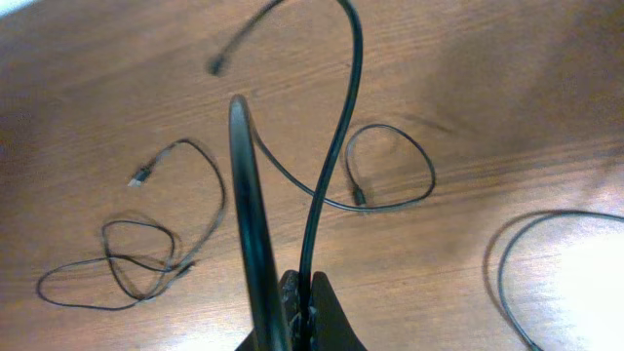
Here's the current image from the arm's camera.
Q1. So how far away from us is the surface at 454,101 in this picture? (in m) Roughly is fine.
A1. Approx. 0.33 metres

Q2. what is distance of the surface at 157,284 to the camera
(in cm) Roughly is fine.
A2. Approx. 39 centimetres

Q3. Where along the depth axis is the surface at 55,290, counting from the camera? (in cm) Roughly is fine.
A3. Approx. 43 centimetres

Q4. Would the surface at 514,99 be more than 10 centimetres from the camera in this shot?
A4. Yes

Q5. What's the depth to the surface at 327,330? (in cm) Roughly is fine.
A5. Approx. 6 centimetres

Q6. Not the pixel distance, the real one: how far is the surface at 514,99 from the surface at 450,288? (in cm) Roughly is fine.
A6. Approx. 20 centimetres

